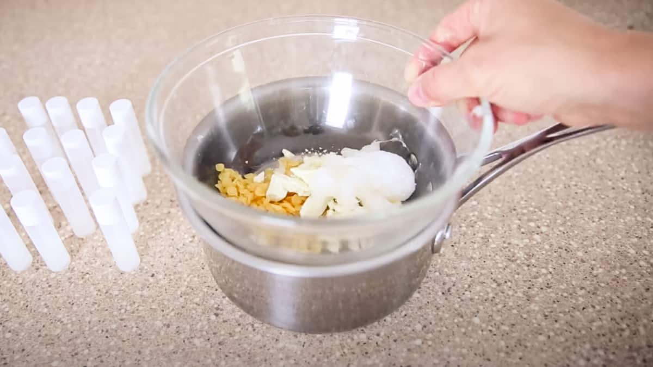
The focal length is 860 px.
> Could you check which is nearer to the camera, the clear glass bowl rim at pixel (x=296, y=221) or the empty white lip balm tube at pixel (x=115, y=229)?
The clear glass bowl rim
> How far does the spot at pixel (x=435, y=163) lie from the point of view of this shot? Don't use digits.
Fifty-seven centimetres
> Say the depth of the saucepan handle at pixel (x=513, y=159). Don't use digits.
Fifty-four centimetres
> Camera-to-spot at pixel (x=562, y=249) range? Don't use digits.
Sixty-one centimetres
